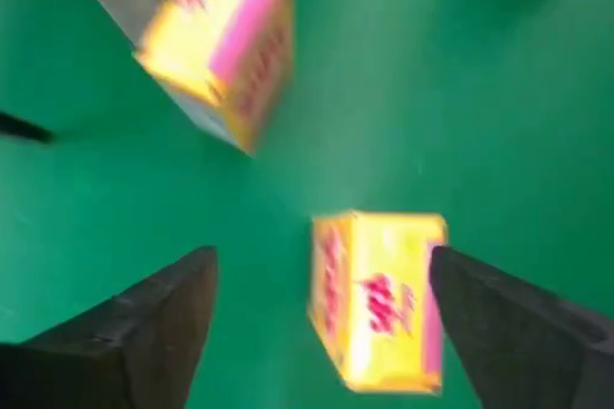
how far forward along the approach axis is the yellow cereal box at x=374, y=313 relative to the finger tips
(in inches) 1.4
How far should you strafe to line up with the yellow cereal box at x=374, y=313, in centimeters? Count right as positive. 2.4
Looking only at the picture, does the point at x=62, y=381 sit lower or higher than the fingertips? lower
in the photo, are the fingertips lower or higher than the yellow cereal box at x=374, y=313 higher
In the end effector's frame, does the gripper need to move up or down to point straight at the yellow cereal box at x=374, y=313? down
